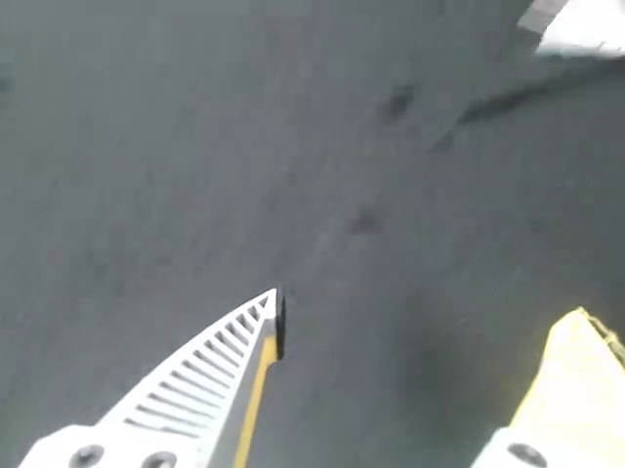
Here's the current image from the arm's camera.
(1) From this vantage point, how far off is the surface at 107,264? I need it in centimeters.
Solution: I'd estimate 22.7 cm.
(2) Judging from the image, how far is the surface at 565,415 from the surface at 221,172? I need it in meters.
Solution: Around 0.187 m.
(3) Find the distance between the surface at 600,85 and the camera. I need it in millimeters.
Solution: The surface at 600,85 sits about 205 mm away.
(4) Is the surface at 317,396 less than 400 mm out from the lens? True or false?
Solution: True
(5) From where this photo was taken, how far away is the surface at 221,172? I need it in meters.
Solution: Maybe 0.233 m.
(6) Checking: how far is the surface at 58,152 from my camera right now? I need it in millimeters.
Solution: Estimated at 263 mm.
